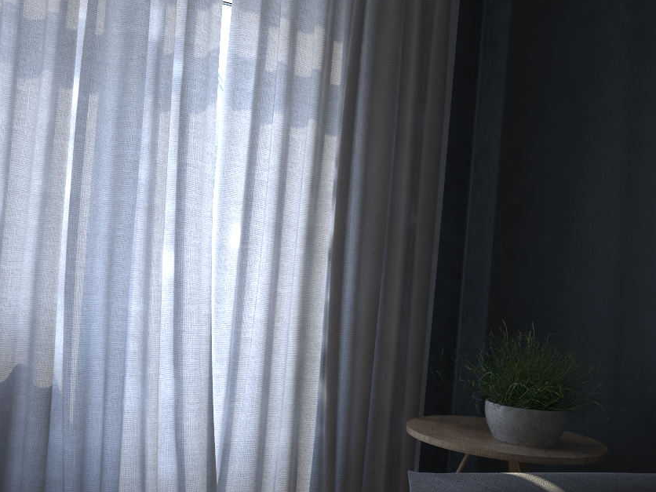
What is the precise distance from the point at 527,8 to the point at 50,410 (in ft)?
7.72

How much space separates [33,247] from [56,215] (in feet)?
0.44

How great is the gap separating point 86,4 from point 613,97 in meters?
1.78

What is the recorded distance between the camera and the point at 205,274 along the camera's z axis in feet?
7.91

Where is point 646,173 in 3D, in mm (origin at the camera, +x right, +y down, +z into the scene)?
(1002, -226, 2223)

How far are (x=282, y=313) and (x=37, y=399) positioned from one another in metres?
0.86

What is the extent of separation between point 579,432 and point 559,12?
1.55m

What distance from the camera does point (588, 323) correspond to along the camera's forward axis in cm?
237

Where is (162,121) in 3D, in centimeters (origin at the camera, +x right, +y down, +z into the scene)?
(-55, -41, 232)

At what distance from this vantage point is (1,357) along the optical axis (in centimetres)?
212

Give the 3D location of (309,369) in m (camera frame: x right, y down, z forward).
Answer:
(-0.07, 0.45, 2.53)

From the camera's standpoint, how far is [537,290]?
2.62m

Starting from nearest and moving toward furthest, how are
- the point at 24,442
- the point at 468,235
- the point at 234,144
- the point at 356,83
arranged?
the point at 24,442, the point at 234,144, the point at 356,83, the point at 468,235

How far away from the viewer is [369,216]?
267 cm

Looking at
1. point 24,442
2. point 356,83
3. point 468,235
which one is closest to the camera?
point 24,442

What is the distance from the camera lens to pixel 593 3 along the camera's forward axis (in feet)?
8.31

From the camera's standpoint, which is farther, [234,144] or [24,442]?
[234,144]

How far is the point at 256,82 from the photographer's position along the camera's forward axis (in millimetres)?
2493

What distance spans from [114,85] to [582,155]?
163 centimetres

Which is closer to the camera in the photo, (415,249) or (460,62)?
(415,249)

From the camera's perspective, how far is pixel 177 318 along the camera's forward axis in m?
2.32

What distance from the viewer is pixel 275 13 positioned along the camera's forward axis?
8.27ft

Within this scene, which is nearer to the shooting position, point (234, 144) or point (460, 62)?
point (234, 144)
